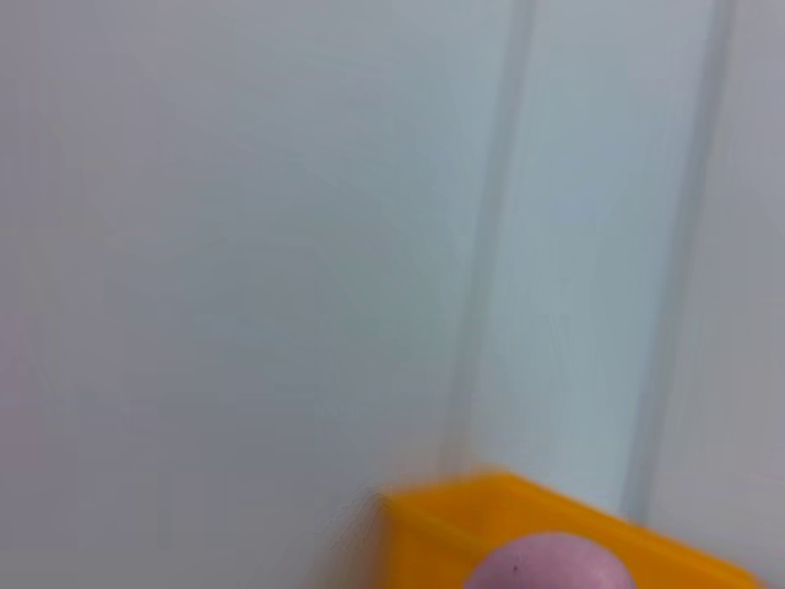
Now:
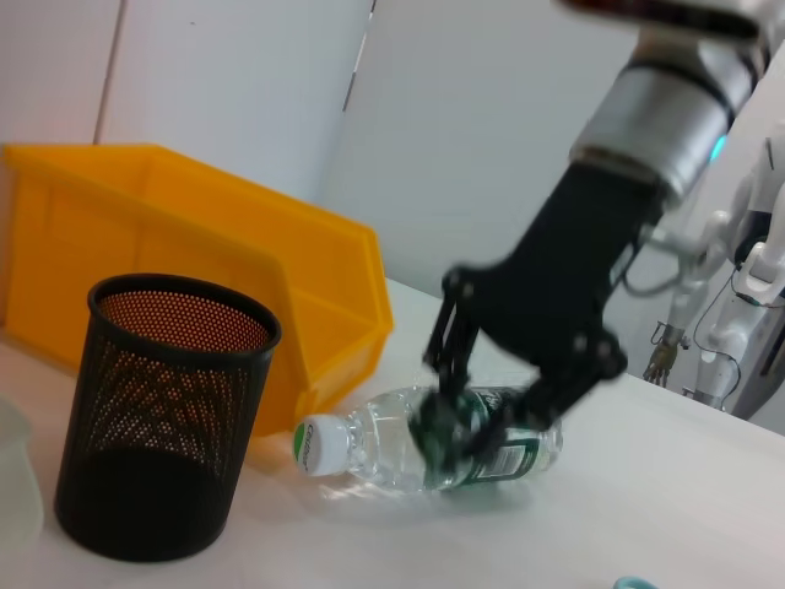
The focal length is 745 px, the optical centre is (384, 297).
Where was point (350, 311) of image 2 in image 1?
out of view
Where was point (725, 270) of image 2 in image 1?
out of view
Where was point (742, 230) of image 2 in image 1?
out of view
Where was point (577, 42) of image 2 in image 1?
out of view
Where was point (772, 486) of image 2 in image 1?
out of view
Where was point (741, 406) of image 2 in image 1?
out of view
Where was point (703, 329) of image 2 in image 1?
out of view
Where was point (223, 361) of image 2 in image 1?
out of view
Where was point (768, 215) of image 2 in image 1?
out of view
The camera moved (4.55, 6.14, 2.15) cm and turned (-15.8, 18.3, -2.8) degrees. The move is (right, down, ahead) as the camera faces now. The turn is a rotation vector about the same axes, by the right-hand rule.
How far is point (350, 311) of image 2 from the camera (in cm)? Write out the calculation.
Same point in image 1: out of view, so can't triangulate
Depth ≈ 51.6 cm
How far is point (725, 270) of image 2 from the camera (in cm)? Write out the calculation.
Same point in image 1: out of view, so can't triangulate
Depth ≈ 210.0 cm
